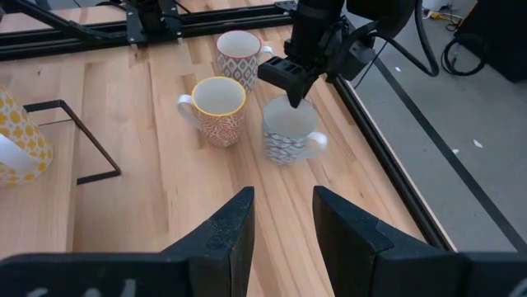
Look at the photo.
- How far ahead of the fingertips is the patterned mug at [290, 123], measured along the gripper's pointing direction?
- approx. 29.7 cm
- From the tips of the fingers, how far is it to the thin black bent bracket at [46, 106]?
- approx. 32.7 cm
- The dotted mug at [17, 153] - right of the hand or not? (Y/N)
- N
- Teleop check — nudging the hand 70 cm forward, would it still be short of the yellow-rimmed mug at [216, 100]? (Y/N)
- N
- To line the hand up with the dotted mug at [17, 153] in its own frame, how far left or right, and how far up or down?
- 21.5 cm left and 2.3 cm down
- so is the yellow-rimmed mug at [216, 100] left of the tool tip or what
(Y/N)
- Y
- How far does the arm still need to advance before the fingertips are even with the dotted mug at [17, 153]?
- approx. 11.1 cm
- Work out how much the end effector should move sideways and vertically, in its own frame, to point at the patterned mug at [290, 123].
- 3.1 cm right and 4.6 cm down
